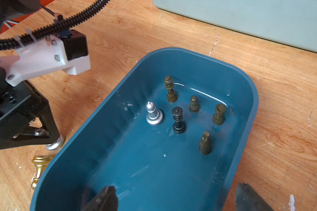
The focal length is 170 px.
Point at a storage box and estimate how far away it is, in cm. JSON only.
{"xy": [148, 179], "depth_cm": 21.5}
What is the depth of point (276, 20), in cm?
28.4
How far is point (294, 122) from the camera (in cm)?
23.6
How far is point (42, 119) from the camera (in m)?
0.214
